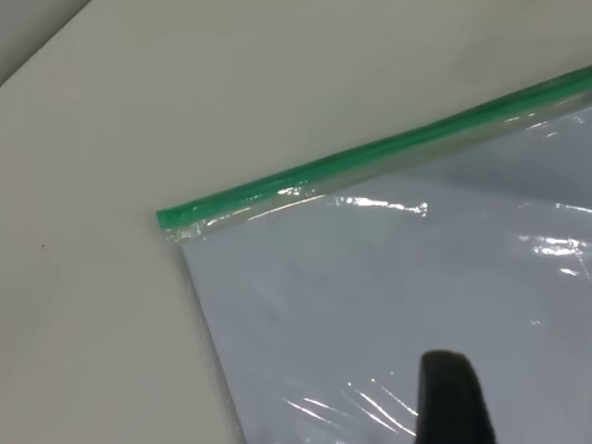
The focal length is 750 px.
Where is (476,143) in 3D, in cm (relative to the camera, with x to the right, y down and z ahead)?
(10.2, -4.4, 42.1)

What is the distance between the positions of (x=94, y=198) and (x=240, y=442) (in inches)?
6.00

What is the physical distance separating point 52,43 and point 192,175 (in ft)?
0.379

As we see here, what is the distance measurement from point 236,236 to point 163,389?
88 millimetres

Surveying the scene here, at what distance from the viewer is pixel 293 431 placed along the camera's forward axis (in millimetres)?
376

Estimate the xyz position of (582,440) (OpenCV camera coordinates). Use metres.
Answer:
(0.144, 0.110, 0.375)

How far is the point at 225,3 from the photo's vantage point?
0.453m

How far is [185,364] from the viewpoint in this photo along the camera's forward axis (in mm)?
387

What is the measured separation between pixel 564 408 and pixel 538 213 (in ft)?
0.342

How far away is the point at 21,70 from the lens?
0.439 meters

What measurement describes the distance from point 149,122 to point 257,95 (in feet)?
0.206

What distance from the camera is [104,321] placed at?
394mm

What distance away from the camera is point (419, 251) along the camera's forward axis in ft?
1.330

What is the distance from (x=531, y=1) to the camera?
1.485 feet

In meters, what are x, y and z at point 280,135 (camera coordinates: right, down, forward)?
(-0.009, -0.049, 0.426)

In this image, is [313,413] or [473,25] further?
[473,25]

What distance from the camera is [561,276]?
1.315 feet

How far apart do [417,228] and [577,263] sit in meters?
0.088

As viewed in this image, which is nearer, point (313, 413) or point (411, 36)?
point (313, 413)

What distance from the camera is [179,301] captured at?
39.7cm
